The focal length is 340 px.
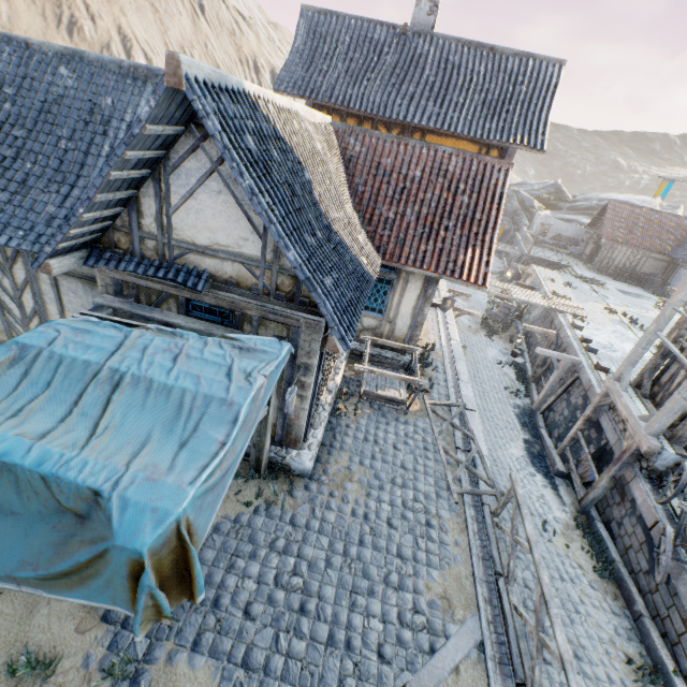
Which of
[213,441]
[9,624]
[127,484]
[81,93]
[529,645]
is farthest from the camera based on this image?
[81,93]

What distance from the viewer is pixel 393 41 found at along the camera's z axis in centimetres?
1305

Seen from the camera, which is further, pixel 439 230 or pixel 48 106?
pixel 439 230

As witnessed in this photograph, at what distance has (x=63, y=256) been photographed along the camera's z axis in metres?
5.52

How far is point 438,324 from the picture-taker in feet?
49.0

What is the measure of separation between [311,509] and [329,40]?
52.9 ft

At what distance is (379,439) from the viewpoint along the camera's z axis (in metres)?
8.43

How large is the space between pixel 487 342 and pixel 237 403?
68.6 feet

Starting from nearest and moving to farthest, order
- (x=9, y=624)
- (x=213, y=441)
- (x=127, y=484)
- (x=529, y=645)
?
(x=127, y=484), (x=213, y=441), (x=9, y=624), (x=529, y=645)

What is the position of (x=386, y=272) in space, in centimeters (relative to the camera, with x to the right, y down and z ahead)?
(129, -212, 1020)

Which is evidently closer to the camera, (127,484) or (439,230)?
(127,484)

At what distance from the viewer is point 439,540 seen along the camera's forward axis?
6512 mm

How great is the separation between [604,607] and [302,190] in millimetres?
11250

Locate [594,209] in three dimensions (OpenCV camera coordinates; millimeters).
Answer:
(33885, -18067, 46438)

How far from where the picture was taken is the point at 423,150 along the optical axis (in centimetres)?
1017

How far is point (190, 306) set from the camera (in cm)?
591

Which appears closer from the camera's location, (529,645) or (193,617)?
(193,617)

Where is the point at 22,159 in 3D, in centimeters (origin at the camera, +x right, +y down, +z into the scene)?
(-595, -341, 636)

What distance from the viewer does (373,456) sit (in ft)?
26.0

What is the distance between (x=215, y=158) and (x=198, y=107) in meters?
1.05

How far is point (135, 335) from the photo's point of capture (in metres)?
4.83

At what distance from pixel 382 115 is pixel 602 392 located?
12.4 m

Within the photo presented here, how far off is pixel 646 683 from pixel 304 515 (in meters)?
7.17
